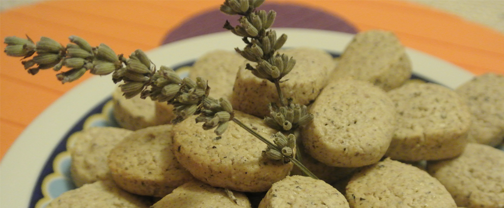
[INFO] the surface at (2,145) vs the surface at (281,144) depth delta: 9.4 centimetres.
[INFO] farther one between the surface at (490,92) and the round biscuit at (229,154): The surface at (490,92).
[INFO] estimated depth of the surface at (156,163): 20.9 centimetres.
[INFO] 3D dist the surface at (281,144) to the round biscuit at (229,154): 2.0 centimetres.
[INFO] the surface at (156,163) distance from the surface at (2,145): 11.5 centimetres.
